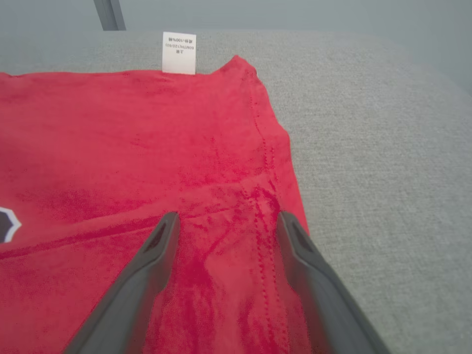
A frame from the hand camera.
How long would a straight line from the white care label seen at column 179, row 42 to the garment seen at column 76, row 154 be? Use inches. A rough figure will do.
Around 4 inches, point to point.
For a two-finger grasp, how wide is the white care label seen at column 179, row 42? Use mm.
About 25 millimeters, judging by the image.
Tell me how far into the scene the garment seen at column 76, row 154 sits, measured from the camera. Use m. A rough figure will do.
Close to 0.14 meters.
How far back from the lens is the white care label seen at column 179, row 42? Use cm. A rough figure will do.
The camera is 18 centimeters from the white care label seen at column 179, row 42.
